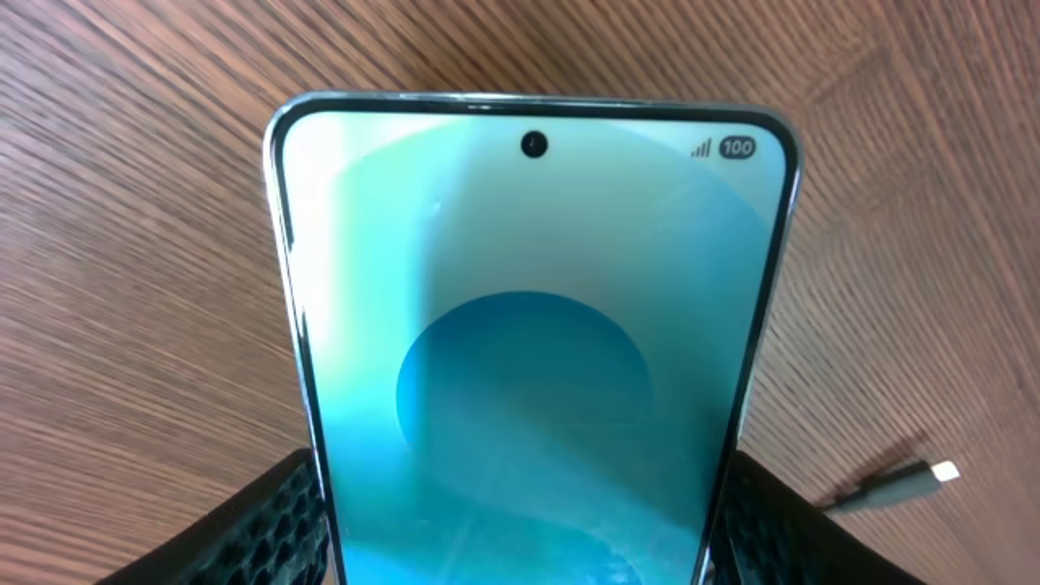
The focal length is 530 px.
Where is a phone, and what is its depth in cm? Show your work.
Location: (528, 238)
Edge pixels: (294, 338), (759, 338)
Apparent span = 759 - 294 = 465 px
Actual span ≈ 6.7 cm
Distance from the camera = focal length * actual span / apparent span = 530 * 6.7 / 465 = 7.6 cm
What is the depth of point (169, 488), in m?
0.14
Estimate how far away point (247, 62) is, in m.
0.09
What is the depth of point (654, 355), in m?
0.08
